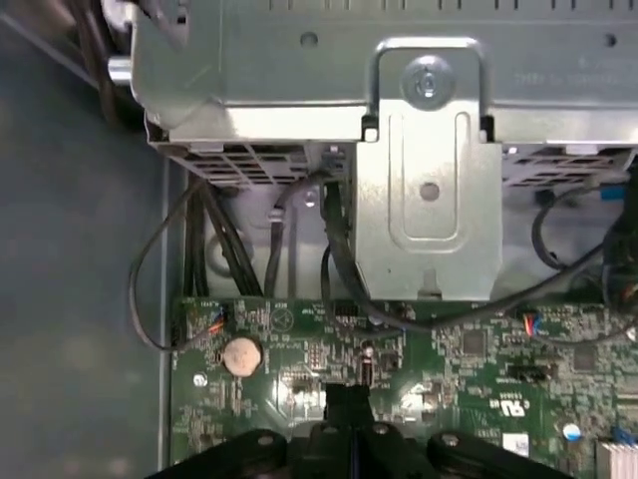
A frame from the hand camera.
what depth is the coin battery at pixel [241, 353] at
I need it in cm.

20.7cm

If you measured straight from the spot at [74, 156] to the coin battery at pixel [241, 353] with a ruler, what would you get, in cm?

12.2cm

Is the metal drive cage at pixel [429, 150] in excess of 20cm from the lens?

no

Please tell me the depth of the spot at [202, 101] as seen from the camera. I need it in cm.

13.5cm

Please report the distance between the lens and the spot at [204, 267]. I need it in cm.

23.0cm

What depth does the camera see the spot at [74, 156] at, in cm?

13.4cm

